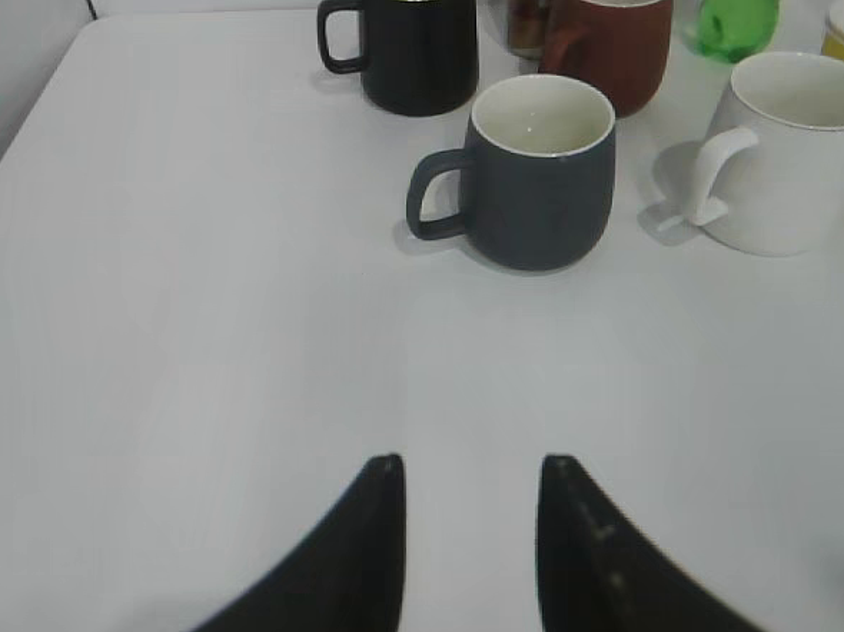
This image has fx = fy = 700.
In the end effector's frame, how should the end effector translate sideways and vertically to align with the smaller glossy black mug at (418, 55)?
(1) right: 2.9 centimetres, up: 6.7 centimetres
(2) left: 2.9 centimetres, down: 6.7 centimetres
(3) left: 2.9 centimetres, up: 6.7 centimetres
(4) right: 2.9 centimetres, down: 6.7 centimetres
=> (3)
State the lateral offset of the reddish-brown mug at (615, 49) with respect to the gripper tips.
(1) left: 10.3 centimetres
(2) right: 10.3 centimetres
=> (2)
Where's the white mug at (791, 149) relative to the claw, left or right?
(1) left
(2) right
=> (2)
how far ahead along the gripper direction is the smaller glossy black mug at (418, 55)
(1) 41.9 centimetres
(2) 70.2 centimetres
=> (1)
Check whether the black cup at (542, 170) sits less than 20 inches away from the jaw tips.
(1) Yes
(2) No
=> (1)
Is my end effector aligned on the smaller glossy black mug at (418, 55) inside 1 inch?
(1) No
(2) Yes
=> (1)
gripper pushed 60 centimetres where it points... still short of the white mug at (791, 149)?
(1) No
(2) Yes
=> (1)
